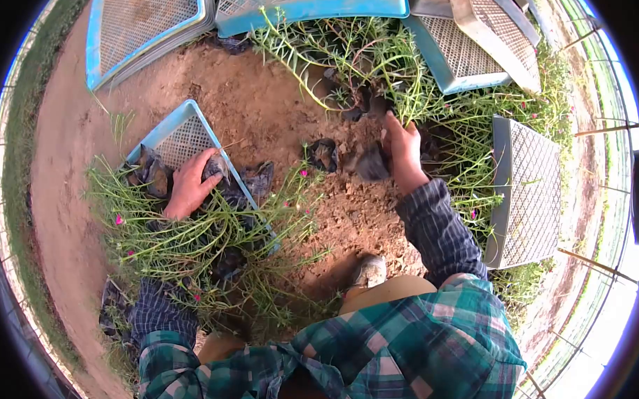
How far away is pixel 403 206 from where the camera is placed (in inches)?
14.32

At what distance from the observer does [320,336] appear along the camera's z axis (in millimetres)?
230

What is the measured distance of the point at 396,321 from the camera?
182 millimetres

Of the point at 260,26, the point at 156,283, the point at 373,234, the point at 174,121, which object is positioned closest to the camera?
the point at 156,283

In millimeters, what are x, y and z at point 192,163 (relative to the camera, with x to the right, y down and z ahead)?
(-264, -75, 389)

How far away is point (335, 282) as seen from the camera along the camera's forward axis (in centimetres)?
57.5

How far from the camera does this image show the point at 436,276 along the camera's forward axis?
0.31m

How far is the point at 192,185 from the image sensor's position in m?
0.37

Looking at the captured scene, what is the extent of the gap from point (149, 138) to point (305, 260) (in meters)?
0.51

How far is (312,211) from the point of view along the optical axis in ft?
1.75

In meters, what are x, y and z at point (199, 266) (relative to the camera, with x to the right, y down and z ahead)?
(-0.198, 0.111, 0.305)

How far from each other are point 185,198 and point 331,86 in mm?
397

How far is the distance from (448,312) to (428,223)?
0.19 metres

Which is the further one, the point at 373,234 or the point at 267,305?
the point at 373,234

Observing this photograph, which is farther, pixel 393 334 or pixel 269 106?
pixel 269 106

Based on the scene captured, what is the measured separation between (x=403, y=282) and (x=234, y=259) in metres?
0.39

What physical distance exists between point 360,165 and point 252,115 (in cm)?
28.5

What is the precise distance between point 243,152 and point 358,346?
46.7 centimetres

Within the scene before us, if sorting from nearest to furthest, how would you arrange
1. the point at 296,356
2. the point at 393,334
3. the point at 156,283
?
1. the point at 393,334
2. the point at 296,356
3. the point at 156,283

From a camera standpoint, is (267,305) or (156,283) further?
(267,305)

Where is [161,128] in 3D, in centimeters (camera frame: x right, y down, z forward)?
(-37.6, -17.0, 39.2)

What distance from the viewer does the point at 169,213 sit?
0.33m

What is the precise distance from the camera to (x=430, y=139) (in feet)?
1.65
